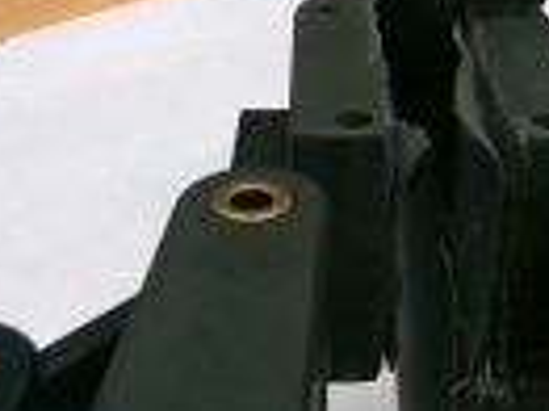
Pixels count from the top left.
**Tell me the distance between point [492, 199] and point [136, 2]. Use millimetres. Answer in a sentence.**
The distance of point [492, 199] from point [136, 2] is about 417 mm.

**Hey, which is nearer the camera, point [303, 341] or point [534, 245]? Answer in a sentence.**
Between point [303, 341] and point [534, 245], the one closer to the camera is point [303, 341].

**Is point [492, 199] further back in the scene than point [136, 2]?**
No.

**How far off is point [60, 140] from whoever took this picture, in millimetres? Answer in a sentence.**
The camera depth at point [60, 140] is 361 mm.

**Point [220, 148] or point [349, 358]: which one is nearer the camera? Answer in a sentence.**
Of point [220, 148] and point [349, 358], nearest the camera position is point [349, 358].

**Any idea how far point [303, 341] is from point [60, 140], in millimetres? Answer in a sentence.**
Point [60, 140] lies at a distance from point [303, 341] of about 312 mm.

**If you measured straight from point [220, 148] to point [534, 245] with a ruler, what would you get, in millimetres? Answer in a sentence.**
The actual distance between point [220, 148] and point [534, 245] is close to 280 mm.

